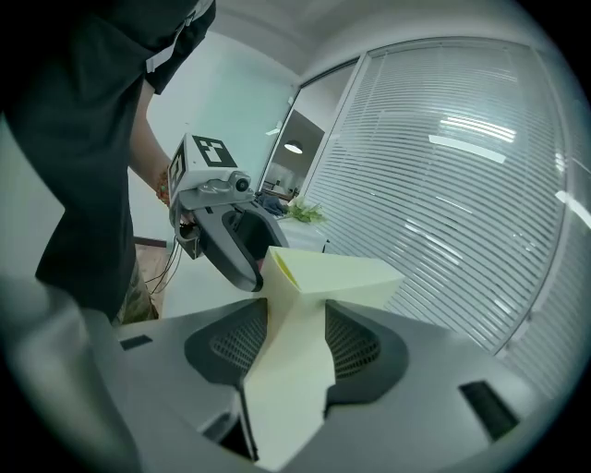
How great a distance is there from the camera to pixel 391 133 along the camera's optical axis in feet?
1.519

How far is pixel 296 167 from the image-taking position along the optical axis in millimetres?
2262

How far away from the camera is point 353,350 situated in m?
0.058

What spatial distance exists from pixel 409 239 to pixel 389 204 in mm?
152

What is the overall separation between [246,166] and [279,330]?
5.388 ft

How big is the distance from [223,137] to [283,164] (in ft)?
3.697

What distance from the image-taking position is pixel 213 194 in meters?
0.141

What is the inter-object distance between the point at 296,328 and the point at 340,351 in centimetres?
3.8

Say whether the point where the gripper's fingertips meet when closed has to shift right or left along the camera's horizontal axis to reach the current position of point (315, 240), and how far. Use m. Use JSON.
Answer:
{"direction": "right", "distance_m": 0.075}

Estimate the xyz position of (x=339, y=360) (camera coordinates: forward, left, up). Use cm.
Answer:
(7.1, -2.8, -8.3)

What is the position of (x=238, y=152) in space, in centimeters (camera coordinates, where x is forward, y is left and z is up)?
(129.9, 60.9, 85.9)

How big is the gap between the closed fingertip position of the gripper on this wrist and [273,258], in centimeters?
3.5

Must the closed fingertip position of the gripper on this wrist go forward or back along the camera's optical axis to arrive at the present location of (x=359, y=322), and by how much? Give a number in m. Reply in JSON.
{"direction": "back", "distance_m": 0.048}

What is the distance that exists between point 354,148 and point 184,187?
75.3 cm

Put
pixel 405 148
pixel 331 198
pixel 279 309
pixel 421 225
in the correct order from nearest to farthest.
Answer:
pixel 279 309
pixel 421 225
pixel 405 148
pixel 331 198

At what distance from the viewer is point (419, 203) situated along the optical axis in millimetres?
380

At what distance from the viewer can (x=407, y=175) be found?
0.417 m

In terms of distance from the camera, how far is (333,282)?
0.339 ft

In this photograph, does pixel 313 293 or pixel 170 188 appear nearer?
pixel 313 293

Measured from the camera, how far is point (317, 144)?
2015 millimetres

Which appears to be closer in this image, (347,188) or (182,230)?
(182,230)

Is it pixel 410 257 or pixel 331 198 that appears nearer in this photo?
pixel 410 257

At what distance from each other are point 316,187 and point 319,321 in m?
0.768

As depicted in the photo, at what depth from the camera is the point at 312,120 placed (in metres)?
1.633

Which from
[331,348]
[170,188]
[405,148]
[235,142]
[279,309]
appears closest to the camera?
[331,348]

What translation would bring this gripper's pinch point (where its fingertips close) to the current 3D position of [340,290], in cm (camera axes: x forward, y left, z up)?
(0.5, -4.5, 0.5)

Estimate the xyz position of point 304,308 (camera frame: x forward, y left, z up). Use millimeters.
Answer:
(90, -6, -52)
